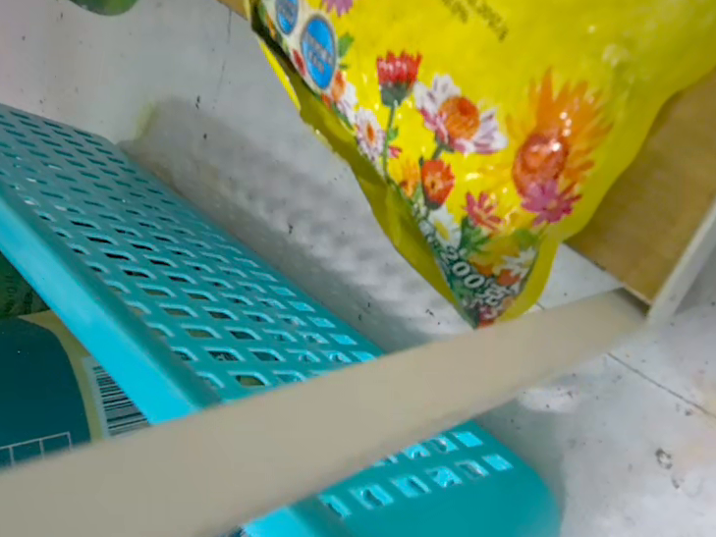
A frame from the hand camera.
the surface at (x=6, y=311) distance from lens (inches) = 11
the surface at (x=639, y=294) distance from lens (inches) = 5
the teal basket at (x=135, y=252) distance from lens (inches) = 8
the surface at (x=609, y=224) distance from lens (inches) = 5
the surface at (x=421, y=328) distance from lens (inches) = 8
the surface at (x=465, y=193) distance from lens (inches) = 5
